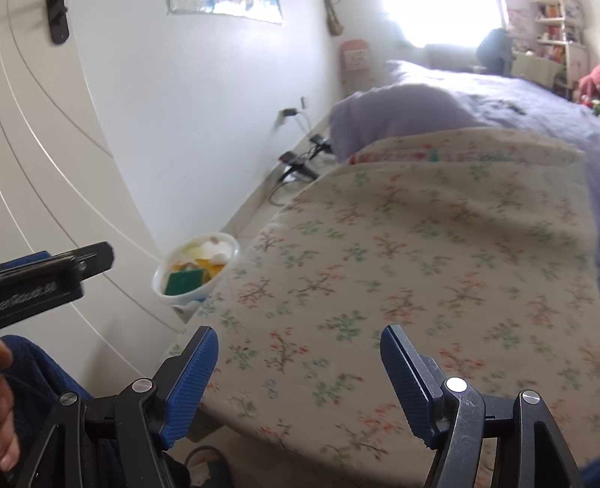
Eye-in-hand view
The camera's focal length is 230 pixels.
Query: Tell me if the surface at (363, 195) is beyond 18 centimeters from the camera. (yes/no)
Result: yes
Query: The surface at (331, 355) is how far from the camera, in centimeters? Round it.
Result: 23 centimeters
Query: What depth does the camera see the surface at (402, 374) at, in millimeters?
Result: 78 millimeters
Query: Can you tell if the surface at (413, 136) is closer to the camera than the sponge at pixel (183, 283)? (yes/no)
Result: yes
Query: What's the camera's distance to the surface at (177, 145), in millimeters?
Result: 660 millimeters
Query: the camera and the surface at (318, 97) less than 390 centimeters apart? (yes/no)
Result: yes
